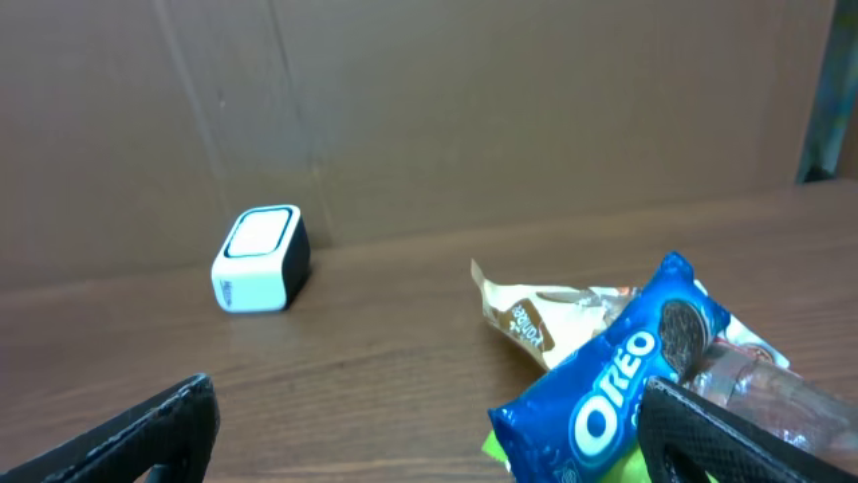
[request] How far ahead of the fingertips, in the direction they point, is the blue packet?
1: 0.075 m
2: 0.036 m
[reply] 1
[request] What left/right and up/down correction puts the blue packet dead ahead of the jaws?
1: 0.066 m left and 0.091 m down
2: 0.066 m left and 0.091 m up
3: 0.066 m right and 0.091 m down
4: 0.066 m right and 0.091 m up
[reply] 3
